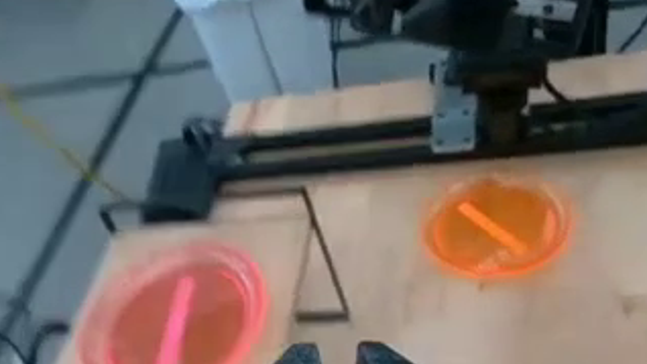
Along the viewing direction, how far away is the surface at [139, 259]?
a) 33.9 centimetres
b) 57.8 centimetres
b) 57.8 centimetres
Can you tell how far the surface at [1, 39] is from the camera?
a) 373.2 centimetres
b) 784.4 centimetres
a) 373.2 centimetres
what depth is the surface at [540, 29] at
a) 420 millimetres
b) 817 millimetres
a) 420 millimetres
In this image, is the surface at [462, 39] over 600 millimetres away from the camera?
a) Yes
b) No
b) No
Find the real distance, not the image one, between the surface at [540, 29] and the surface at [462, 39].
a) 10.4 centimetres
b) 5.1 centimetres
b) 5.1 centimetres
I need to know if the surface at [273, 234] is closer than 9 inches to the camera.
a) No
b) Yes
a) No
